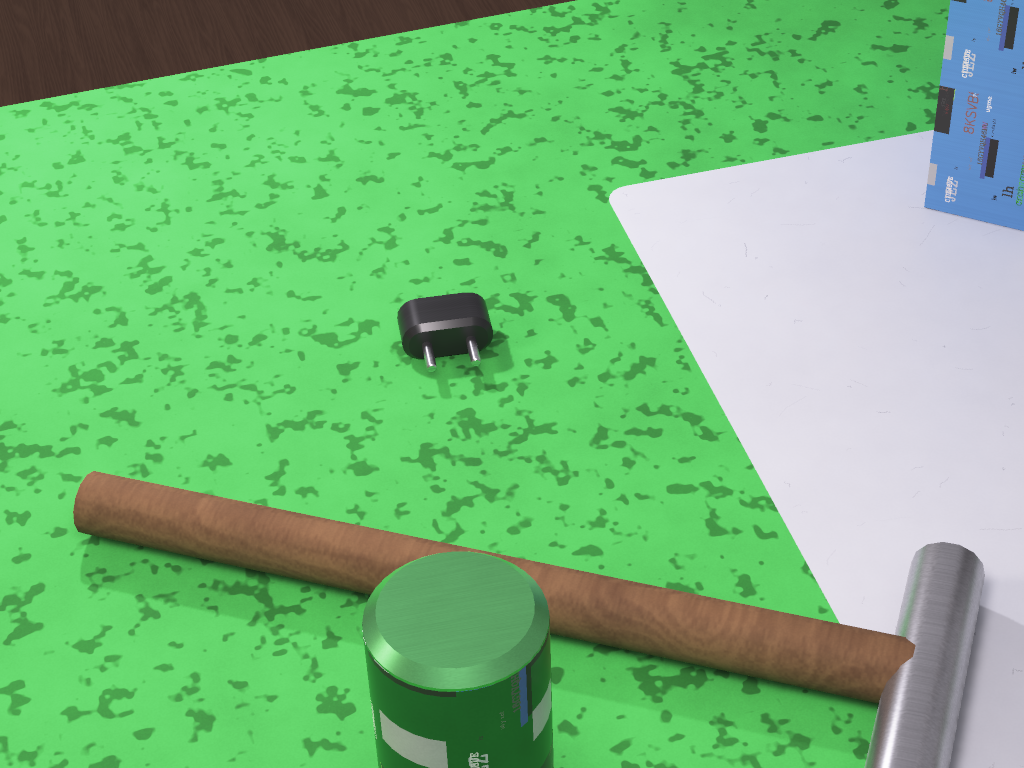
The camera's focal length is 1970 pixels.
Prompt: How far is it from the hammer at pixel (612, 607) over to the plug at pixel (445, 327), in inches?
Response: 7.2 inches

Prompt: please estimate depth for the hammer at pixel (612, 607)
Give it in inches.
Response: 27.6 inches

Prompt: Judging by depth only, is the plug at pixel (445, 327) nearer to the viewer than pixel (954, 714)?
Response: No

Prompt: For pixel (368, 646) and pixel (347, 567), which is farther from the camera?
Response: Pixel (347, 567)

